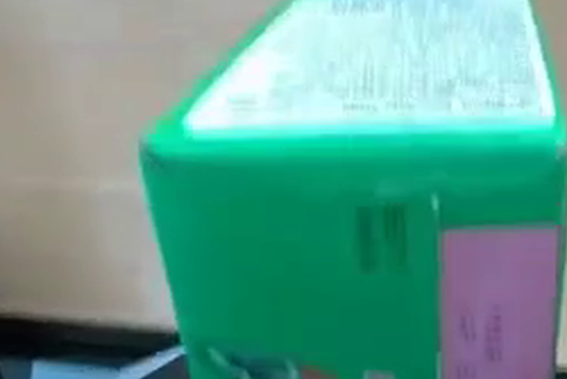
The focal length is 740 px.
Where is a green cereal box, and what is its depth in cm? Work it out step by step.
Pixel: (373, 275)
Opposite edges: (166, 274), (561, 274)
Size in the image = 561 - 166 = 395 px
Actual size ≈ 3.8 cm
Distance from the camera = focal length · actual size / size in the image = 740 · 3.8 / 395 = 7.1 cm
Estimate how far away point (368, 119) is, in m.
0.07
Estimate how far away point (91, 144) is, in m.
0.21
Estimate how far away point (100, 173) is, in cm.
21.5
